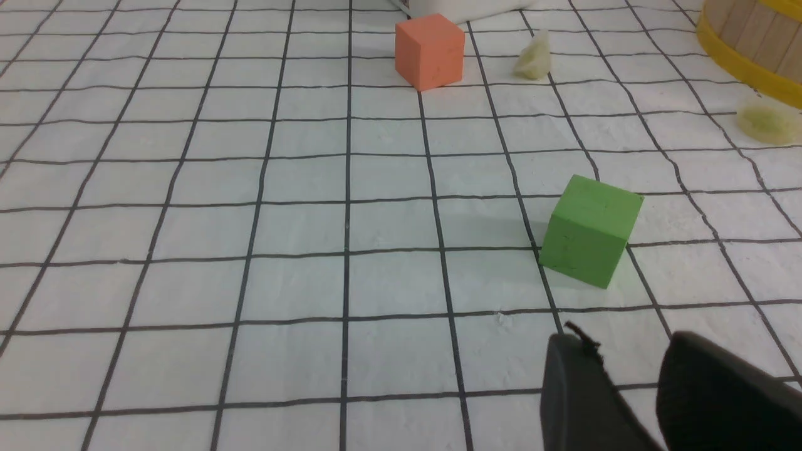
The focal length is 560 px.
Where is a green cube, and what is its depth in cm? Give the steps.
Pixel: (590, 231)
Edges: (571, 277), (606, 183)
Span in the image = √((606 - 571)² + (277 - 183)²) = 100 px
True span ≈ 5.2 cm
Depth = focal length · true span / span in the image = 560 · 5.2 / 100 = 29.1 cm
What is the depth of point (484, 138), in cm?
40.0
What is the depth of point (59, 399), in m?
0.243
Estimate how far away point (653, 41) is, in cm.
50.8
